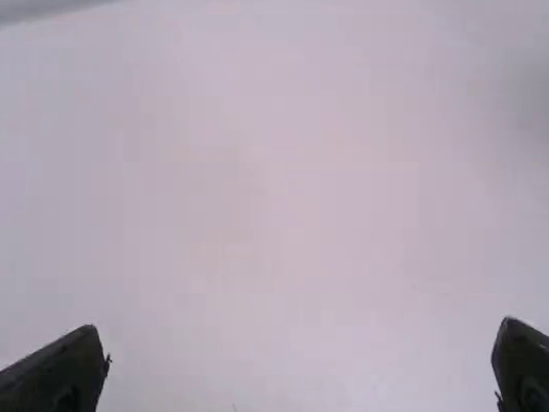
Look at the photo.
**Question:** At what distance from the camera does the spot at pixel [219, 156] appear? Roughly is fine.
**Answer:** 32 cm.

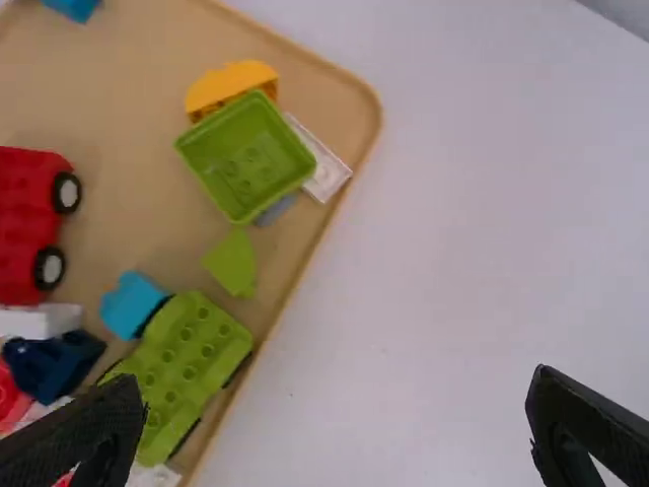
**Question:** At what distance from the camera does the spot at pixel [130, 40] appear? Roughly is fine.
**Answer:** 29 cm.

